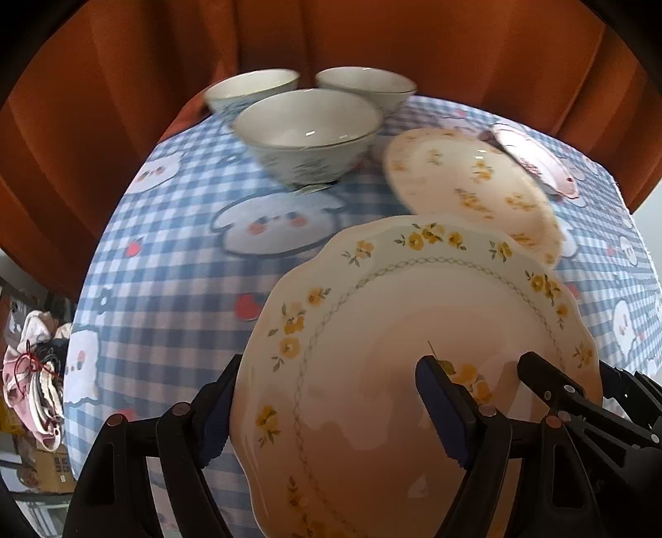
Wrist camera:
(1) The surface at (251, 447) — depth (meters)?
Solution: Maybe 0.08 meters.
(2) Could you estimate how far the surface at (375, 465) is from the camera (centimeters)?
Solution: 11 centimeters.
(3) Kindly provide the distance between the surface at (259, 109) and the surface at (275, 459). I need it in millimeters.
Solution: Close to 268 millimeters.
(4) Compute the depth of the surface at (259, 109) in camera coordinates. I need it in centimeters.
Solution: Maybe 19 centimeters.
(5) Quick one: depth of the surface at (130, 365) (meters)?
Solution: Approximately 0.15 meters.
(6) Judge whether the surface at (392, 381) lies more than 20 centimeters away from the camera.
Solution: No.
